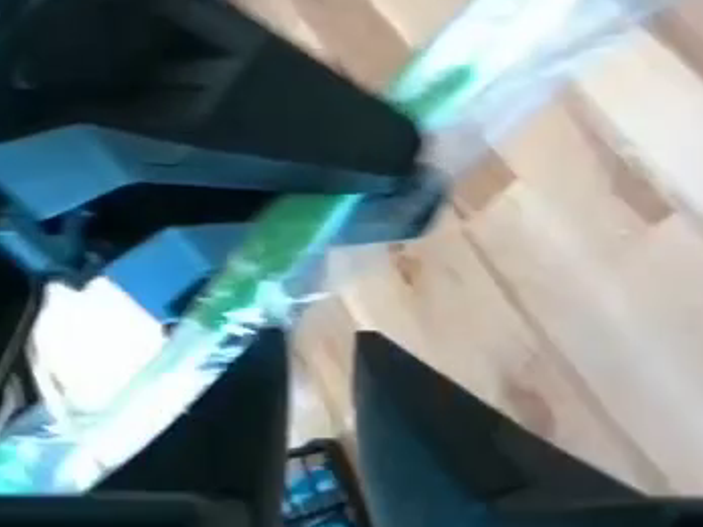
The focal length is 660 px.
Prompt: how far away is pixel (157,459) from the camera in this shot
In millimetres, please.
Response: 63 millimetres.

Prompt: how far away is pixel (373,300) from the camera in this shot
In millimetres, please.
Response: 407 millimetres.

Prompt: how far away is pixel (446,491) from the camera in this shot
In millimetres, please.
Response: 68 millimetres.

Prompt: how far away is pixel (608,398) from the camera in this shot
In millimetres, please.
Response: 321 millimetres.

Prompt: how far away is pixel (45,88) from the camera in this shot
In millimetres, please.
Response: 123 millimetres.

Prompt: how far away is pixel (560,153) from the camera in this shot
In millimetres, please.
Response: 342 millimetres.

